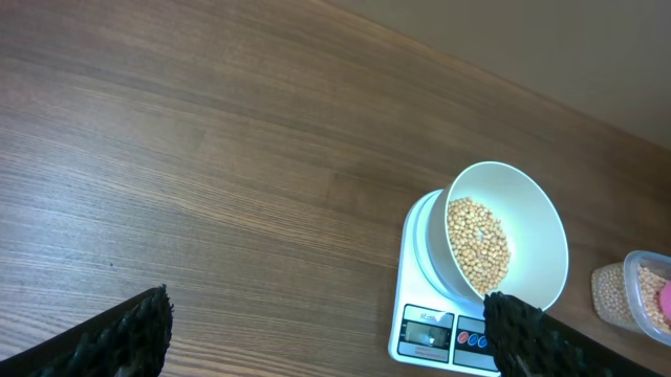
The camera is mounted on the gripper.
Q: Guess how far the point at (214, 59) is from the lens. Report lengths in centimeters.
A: ~43.1 cm
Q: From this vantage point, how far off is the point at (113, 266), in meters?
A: ~0.322 m
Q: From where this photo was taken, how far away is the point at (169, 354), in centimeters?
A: ~31.4 cm
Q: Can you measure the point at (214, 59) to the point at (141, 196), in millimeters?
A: ~197 mm
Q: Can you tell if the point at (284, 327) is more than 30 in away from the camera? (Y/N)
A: N
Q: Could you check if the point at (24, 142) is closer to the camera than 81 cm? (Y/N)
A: Y
